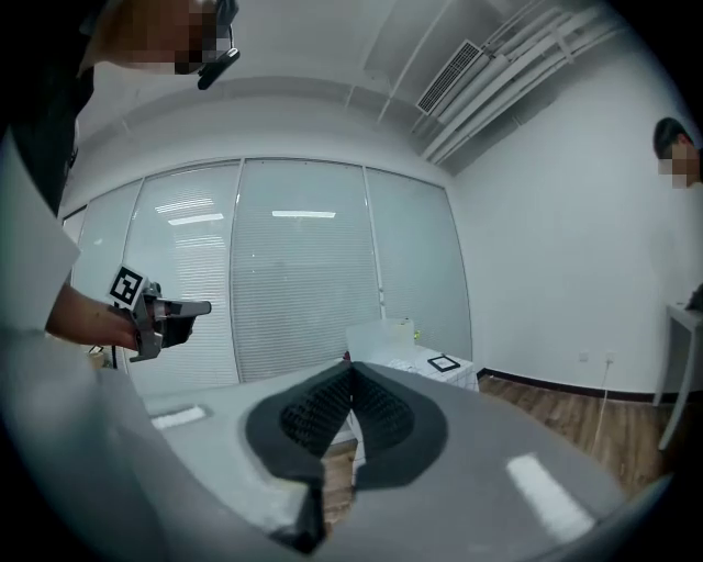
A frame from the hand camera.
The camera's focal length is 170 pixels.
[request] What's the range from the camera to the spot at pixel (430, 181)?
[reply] 1.70 meters, roughly.
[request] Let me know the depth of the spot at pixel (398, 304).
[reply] Estimated at 1.33 meters.
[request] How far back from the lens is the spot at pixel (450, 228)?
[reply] The camera is 1.70 meters from the spot at pixel (450, 228).
